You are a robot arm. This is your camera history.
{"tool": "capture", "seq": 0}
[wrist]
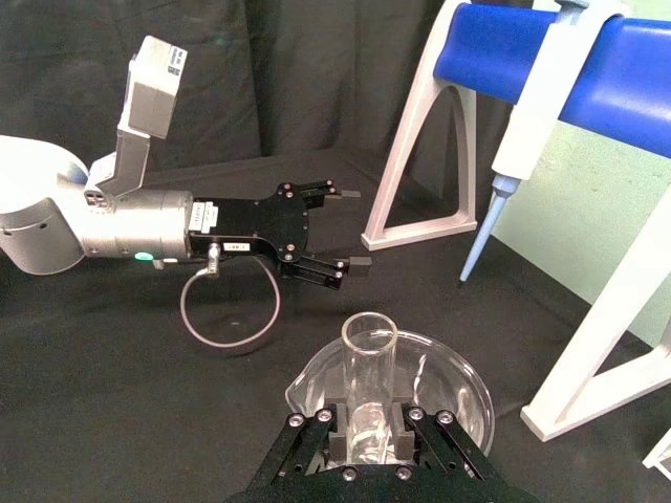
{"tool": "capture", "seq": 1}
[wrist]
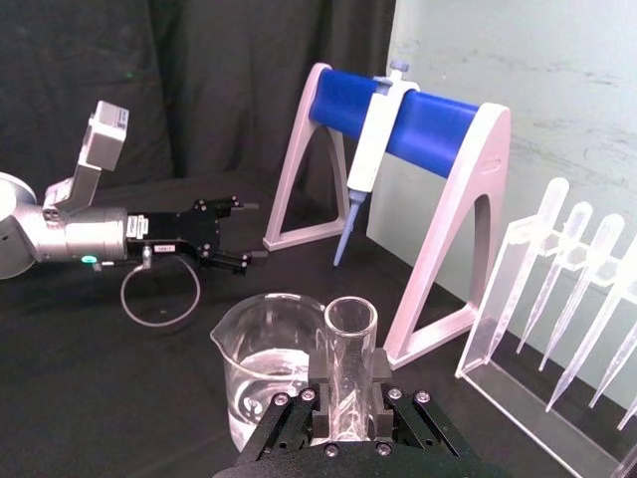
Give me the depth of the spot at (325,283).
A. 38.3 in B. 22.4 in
B
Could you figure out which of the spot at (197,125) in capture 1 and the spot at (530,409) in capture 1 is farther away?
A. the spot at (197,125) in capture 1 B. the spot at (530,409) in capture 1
A
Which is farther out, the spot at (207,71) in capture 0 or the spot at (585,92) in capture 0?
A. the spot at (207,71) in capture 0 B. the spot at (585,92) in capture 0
A
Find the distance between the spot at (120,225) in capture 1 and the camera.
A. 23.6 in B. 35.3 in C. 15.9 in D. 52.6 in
C
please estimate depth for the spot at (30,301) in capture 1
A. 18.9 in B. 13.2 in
A
